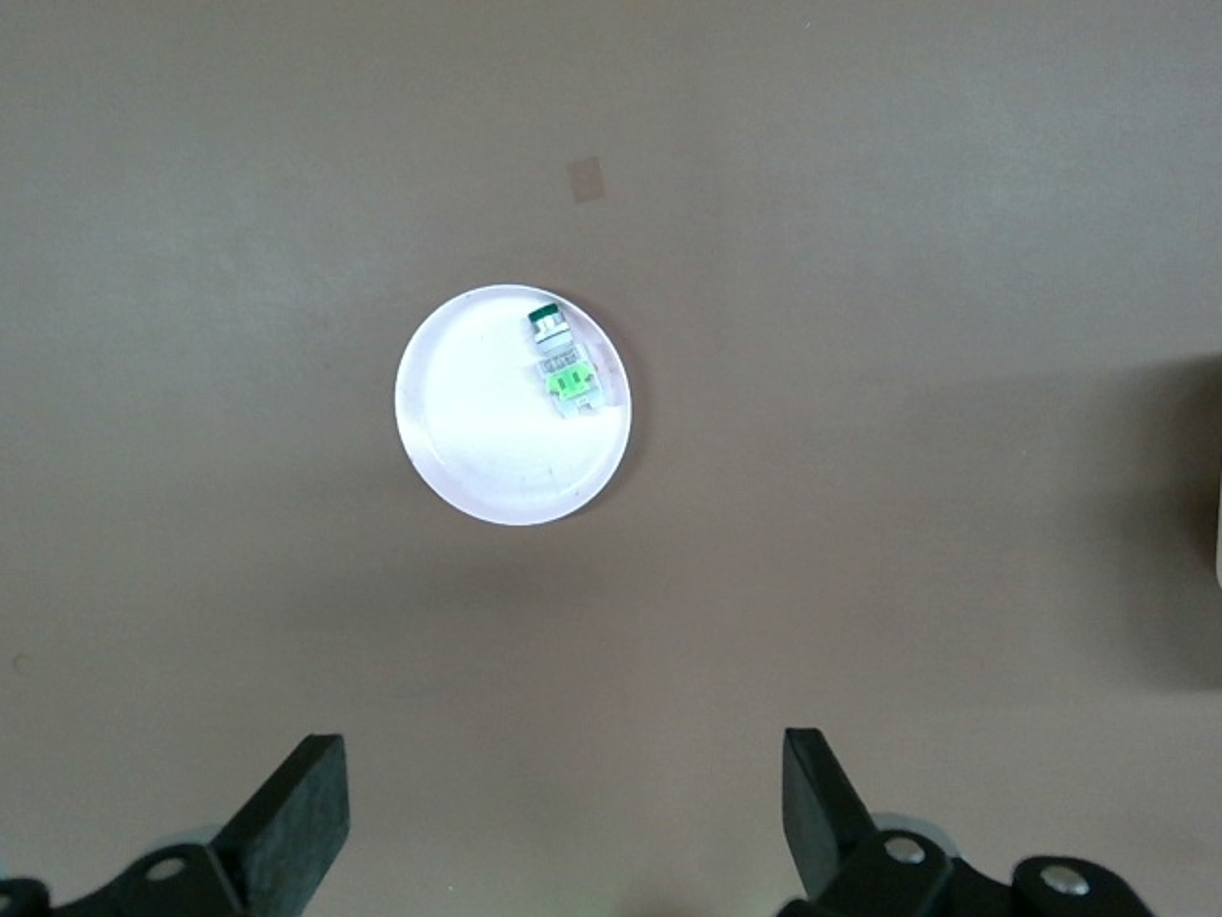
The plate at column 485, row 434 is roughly 18.5cm across.
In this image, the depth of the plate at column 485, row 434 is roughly 58.8cm.
